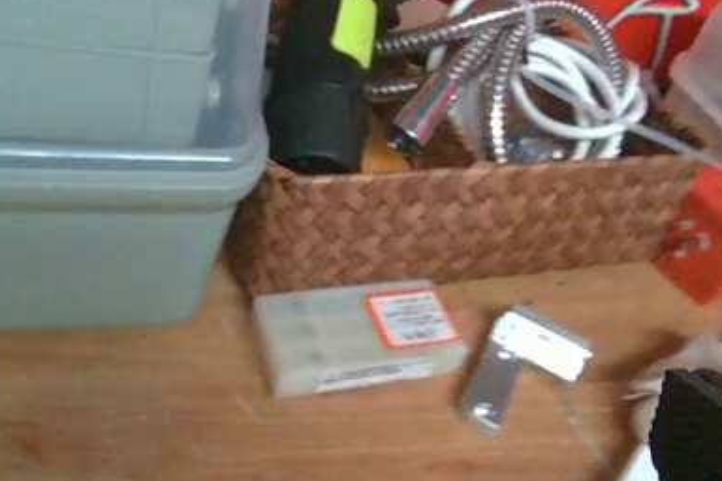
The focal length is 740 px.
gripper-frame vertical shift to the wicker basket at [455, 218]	119 millimeters down.
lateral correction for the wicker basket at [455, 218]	Right.
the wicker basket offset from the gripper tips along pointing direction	245 millimeters.
